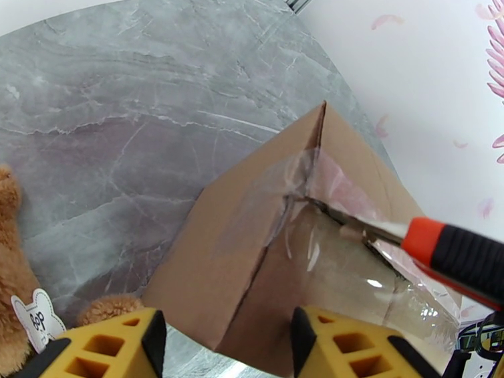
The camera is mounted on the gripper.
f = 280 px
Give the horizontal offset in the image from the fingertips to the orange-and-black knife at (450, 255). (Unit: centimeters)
4.9 centimeters to the right
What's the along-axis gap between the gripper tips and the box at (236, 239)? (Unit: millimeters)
42 millimeters
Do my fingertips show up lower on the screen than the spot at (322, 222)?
yes
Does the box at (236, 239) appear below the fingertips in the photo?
no
